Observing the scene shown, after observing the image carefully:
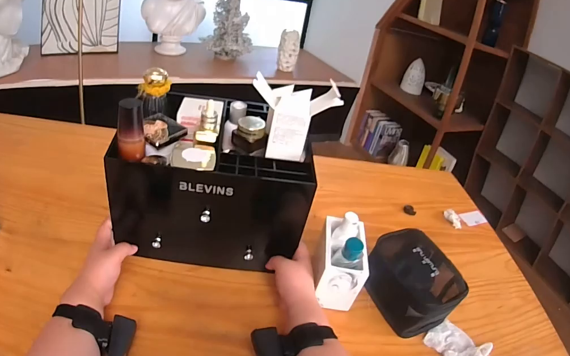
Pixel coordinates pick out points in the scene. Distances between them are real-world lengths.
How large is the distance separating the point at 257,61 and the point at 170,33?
0.628 meters

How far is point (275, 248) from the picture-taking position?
553 mm

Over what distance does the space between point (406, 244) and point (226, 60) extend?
6.710 ft

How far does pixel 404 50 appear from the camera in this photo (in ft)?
7.130

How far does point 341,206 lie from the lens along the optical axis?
77.9cm

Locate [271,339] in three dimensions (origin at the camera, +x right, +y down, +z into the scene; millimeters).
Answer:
(-15, 210, 416)

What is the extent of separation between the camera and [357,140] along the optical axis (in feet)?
8.457

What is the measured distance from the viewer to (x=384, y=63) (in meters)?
2.208

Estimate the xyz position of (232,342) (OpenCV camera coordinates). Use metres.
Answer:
(-0.068, 0.228, 0.439)

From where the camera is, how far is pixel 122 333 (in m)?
0.378

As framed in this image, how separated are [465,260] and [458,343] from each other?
23.5cm

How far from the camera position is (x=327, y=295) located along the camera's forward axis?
509 millimetres

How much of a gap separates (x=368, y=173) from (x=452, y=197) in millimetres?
258

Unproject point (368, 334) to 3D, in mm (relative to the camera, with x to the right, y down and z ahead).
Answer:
(132, 248, 500)

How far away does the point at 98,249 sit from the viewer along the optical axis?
1.432 ft

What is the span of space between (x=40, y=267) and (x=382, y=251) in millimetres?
553

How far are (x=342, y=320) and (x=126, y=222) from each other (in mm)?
377

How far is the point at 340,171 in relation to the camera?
2.886 ft
